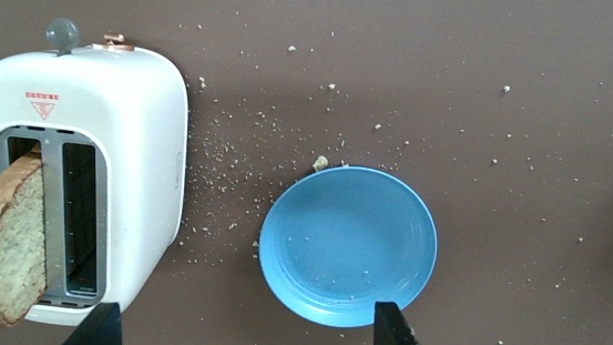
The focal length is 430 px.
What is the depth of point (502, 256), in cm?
49.8
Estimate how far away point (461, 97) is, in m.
0.452
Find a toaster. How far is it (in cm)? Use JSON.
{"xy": [103, 110], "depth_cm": 30.2}
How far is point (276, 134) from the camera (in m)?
0.469
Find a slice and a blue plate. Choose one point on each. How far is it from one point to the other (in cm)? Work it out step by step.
Slice: at (2, 233), depth ~ 27.3 cm
Blue plate: at (350, 239), depth ~ 49.1 cm
Offset across the image ~ 26.5 cm
Depth offset = 49.1 - 27.3 = 21.8 cm
Straight-line distance = sqrt(offset across the image**2 + depth offset**2) = sqrt(26.5**2 + 21.8**2) = 34.3 cm
